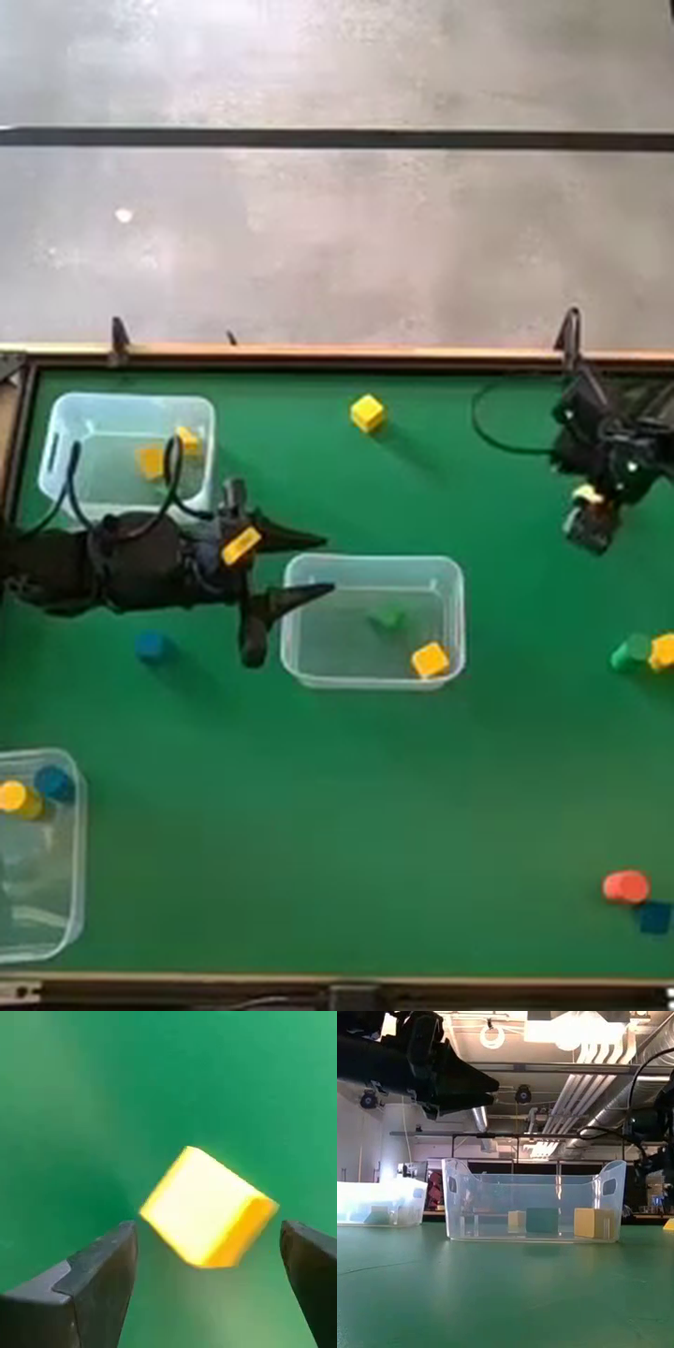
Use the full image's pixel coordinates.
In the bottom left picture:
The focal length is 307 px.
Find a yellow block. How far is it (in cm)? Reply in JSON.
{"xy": [206, 1207], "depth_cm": 10.0}
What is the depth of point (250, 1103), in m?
0.11
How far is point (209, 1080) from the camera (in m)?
0.10
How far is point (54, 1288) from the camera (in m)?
0.06
